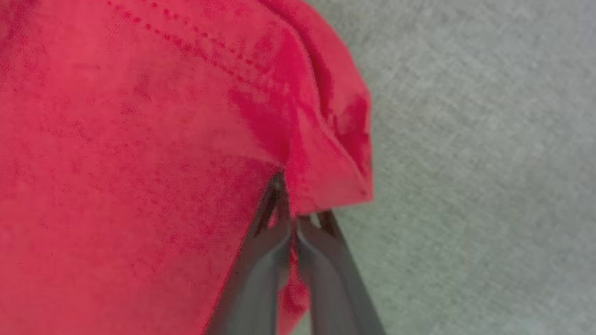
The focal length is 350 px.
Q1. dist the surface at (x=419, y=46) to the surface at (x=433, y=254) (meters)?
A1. 0.067

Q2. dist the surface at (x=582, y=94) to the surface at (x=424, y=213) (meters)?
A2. 0.063

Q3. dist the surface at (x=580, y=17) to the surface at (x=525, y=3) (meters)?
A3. 0.021

